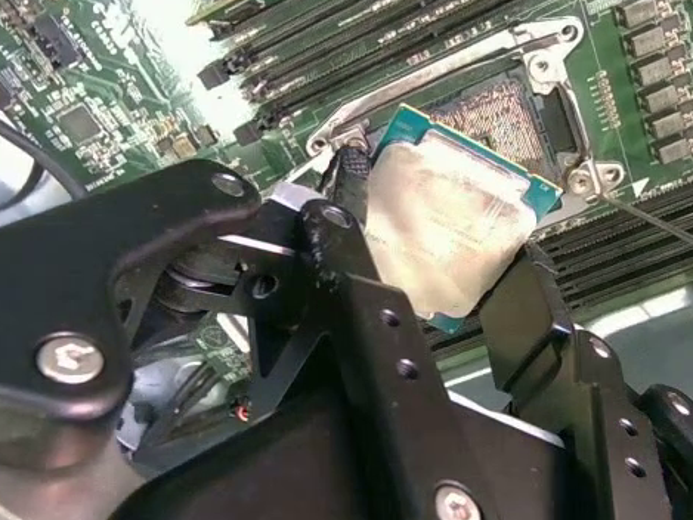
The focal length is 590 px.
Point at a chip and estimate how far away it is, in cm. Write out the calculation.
Position in the image: (77, 123)
Opposite edges: (70, 109), (88, 141)
Apparent span = sqrt((88 - 70)^2 + (141 - 109)^2) = 37 px
Actual span: about 1.2 cm
Depth = focal length * actual span / apparent span = 590 * 1.2 / 37 = 19.1 cm
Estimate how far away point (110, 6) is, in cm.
18.9
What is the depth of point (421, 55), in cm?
19.7
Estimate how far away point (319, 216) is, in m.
0.112
